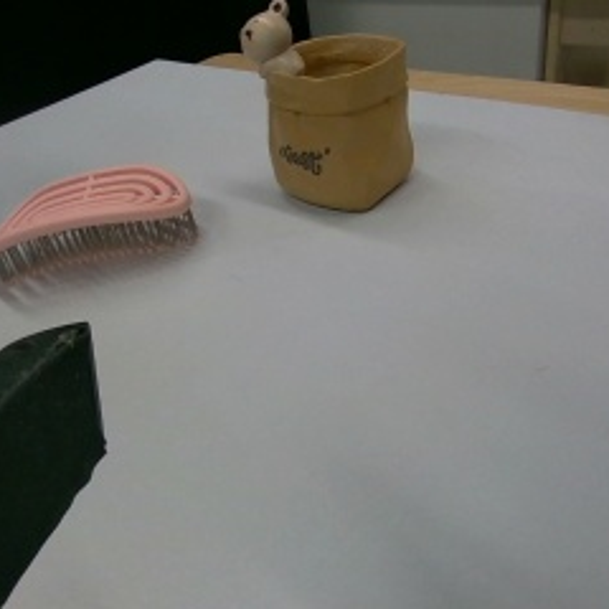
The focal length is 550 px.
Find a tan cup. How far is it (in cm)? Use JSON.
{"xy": [341, 145], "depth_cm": 28.7}
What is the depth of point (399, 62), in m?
0.281
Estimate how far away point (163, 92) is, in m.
0.561
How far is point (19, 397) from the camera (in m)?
0.068
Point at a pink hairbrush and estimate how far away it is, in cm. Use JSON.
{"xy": [110, 211], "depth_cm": 29.0}
